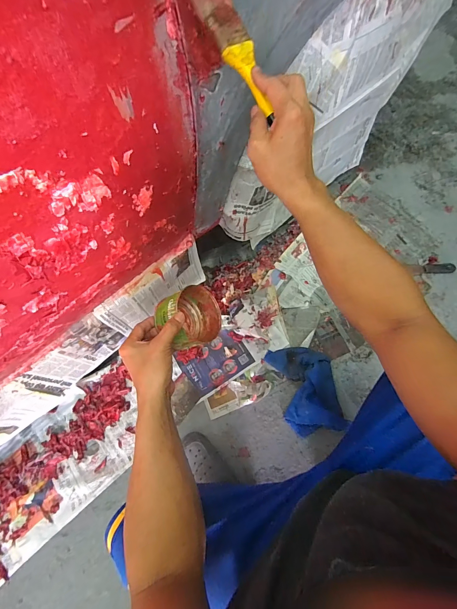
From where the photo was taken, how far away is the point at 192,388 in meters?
0.875

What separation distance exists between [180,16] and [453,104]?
153.1cm

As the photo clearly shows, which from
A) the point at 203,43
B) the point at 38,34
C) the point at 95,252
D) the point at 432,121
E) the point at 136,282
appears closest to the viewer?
the point at 38,34

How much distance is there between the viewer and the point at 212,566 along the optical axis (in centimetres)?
39.6

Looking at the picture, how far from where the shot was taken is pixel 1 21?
0.244 meters

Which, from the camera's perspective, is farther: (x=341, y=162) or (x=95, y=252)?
(x=341, y=162)

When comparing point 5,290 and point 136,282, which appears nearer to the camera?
point 5,290

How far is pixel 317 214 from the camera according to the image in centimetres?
34.0

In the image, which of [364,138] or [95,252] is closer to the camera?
[95,252]

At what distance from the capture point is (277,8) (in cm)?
40.4

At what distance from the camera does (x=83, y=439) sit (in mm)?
831

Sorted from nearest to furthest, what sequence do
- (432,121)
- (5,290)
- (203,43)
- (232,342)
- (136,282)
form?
(203,43), (5,290), (136,282), (232,342), (432,121)

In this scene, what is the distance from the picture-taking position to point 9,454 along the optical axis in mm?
826

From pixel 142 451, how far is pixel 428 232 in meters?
1.163

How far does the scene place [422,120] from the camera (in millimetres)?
1243

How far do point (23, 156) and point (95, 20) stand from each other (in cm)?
15.6

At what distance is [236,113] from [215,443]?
2.614ft

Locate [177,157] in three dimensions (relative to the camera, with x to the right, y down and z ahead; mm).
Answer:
(-85, -244, 471)

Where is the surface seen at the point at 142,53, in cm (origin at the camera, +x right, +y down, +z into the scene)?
(-10.2, -29.6, 33.6)

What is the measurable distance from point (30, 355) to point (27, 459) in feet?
1.475

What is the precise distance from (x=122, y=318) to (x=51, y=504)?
1.815ft

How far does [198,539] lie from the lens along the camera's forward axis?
1.128 feet

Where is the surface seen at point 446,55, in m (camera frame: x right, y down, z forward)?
(1.062, -1.212, 1.383)
